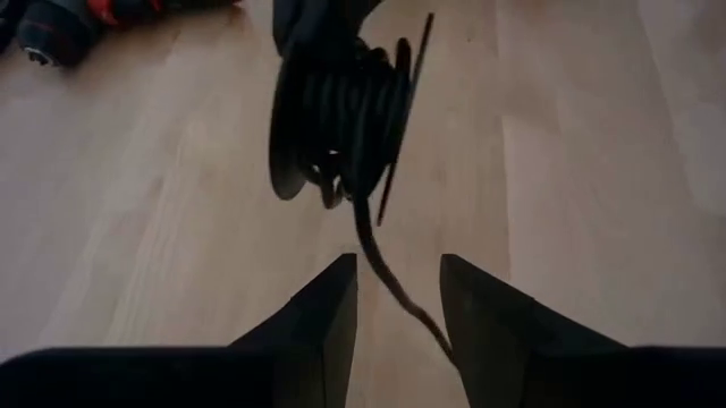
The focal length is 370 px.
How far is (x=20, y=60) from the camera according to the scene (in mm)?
348

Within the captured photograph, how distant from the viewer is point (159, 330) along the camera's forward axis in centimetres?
23.6

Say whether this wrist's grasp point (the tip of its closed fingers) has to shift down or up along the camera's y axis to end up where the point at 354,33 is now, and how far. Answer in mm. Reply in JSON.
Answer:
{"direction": "up", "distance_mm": 68}

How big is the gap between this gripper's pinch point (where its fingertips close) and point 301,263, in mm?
151

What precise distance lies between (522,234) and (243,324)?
194mm

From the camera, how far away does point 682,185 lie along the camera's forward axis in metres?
0.257

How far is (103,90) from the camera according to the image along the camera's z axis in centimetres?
32.7

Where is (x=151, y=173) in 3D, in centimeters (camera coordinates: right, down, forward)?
(-16.8, -2.6, 28.7)

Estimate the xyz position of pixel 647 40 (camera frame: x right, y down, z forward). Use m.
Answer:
(0.244, -0.144, 0.314)

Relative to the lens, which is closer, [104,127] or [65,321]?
[65,321]

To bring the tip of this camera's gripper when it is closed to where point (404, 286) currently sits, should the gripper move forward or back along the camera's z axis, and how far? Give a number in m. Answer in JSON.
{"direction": "forward", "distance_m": 0.129}

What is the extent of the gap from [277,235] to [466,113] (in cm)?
17.4

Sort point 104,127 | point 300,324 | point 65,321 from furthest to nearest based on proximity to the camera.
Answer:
1. point 104,127
2. point 65,321
3. point 300,324

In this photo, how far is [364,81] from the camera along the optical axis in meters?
0.104

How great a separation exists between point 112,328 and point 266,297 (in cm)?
10.2

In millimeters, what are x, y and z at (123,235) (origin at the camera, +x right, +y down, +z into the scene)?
(-177, 21, 266)

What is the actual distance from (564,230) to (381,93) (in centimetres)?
20.0

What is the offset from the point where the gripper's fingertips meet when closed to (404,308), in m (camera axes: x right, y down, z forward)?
(0.015, 0.046, 0.123)

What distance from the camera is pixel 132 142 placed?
0.301 meters

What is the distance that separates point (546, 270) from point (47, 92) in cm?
44.2

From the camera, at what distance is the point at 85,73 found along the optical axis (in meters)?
0.336

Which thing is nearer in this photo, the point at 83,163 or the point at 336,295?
the point at 336,295

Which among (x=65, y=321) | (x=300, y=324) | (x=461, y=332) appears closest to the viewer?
(x=300, y=324)

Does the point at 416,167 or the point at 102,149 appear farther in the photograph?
the point at 102,149

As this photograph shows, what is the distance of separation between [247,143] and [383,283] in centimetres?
15.6

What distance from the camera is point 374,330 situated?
0.229 metres

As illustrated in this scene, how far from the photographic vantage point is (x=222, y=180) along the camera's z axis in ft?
0.919
